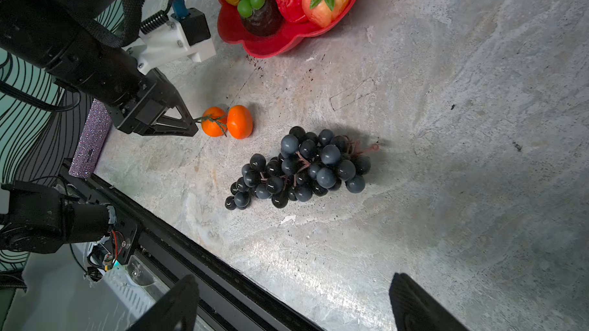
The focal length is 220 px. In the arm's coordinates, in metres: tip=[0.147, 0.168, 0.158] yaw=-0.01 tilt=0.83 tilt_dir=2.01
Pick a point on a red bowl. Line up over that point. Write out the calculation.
Red bowl: pixel (260, 46)
Going straight down, the gripper lands at: (354, 248)
Error right in the image ≈ -0.104 m
Error up in the image ≈ 0.250 m
Image right, in the arm's axes = (cos(yaw), sin(yaw)) = (cos(-0.01), sin(-0.01)) = (1.000, -0.010)
Image up, in the arm's axes = (-sin(yaw), cos(yaw)) = (0.010, 1.000)
Move = error right · image right + error up · image up = -0.104 · (1.000, -0.010) + 0.250 · (0.010, 1.000) = (-0.101, 0.251) m
Goal = tip + move = (0.147, 0.168) + (-0.101, 0.251) = (0.046, 0.419) m
Length of the move = √((-0.101)² + 0.251²) = 0.271 m
Lined up before the move (within 0.02 m)? 0.271 ≥ 0.02, so no
